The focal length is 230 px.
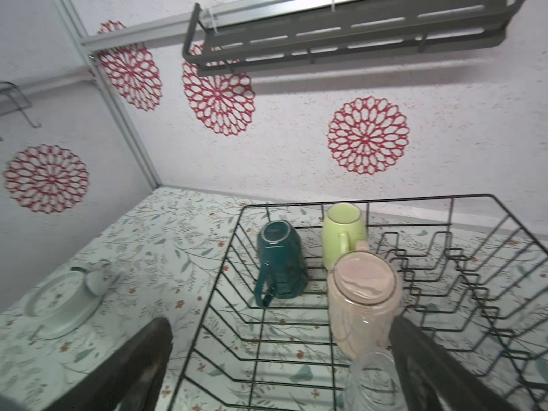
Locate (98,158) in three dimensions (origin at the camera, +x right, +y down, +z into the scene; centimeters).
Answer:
(-54.0, -13.6, 72.6)

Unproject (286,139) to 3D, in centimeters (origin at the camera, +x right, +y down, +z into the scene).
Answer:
(3.2, -15.7, 58.0)

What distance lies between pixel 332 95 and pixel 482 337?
461 mm

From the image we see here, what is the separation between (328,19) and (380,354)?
44.4 cm

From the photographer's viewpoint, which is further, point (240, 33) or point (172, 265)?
point (172, 265)

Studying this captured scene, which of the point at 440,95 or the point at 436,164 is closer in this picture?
the point at 440,95

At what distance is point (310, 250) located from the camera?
0.506 meters

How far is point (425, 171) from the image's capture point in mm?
486

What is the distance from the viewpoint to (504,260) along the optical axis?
1.331ft

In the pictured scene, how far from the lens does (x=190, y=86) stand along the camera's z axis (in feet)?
1.965

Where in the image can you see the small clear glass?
(372,377)

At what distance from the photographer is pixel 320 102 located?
0.494 m

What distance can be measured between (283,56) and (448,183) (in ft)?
1.381

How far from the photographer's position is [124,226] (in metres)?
0.697

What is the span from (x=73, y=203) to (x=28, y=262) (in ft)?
0.540

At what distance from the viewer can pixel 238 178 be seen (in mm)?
722

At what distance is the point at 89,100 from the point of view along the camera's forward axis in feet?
2.244

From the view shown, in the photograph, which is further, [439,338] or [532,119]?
[532,119]
